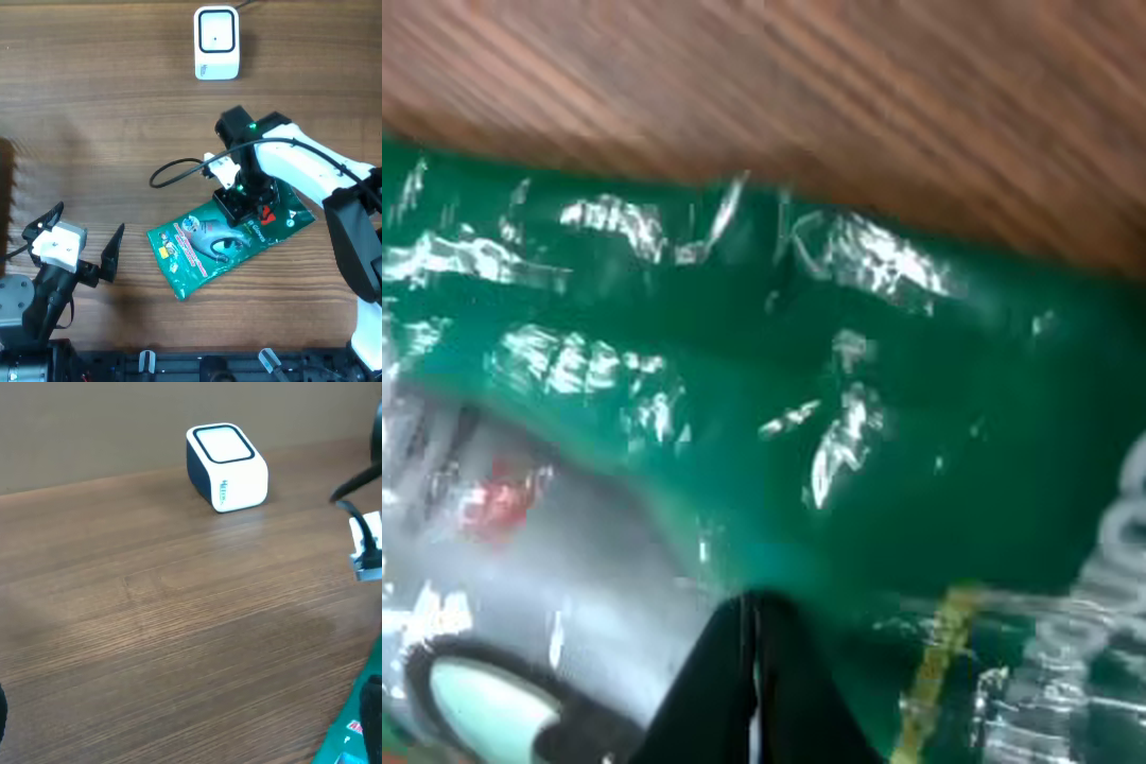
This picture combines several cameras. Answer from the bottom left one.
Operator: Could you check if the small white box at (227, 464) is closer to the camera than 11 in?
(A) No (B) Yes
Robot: (A) No
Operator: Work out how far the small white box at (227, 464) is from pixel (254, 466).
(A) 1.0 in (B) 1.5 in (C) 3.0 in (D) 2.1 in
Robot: (B) 1.5 in
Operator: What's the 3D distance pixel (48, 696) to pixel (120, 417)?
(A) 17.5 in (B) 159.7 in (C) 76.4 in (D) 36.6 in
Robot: (A) 17.5 in
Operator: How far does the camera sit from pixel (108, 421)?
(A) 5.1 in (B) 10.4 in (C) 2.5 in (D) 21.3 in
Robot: (D) 21.3 in
